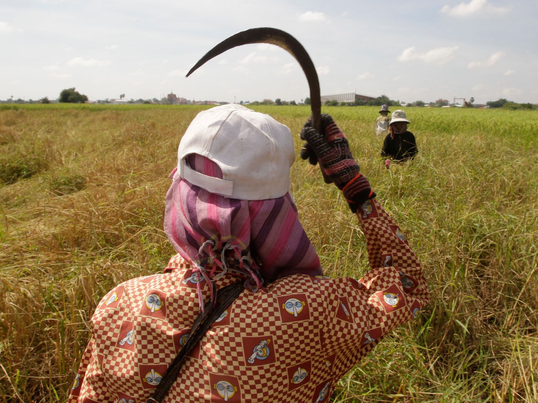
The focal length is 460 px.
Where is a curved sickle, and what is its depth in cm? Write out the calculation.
Location: (284, 44)
Edge pixels: (235, 34), (320, 98)
Apparent span = √((320 - 235)² + (98 - 34)²) = 106 px
Real span ≈ 18.7 cm
Depth = focal length · real span / apparent span = 460 · 18.7 / 106 = 81.2 cm
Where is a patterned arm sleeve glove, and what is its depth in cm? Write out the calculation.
Location: (336, 161)
Edge pixels: (309, 120), (364, 201)
Apparent span = √((364 - 309)² + (201 - 120)²) = 98 px
Real span ≈ 17.2 cm
Depth = focal length · real span / apparent span = 460 · 17.2 / 98 = 80.7 cm
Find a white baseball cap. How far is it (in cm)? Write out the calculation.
Location: (239, 153)
Edge pixels: (184, 135), (288, 169)
Apparent span = √((288 - 184)² + (169 - 135)²) = 109 px
Real span ≈ 17.5 cm
Depth = focal length · real span / apparent span = 460 · 17.5 / 109 = 73.9 cm
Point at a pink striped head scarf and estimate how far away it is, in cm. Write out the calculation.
Location: (236, 229)
Edge pixels: (166, 203), (320, 265)
Apparent span = √((320 - 166)² + (265 - 203)²) = 166 px
Real span ≈ 26.9 cm
Depth = focal length · real span / apparent span = 460 · 26.9 / 166 = 74.5 cm
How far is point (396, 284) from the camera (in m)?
0.819
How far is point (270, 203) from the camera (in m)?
0.752
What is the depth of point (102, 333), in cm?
77.6
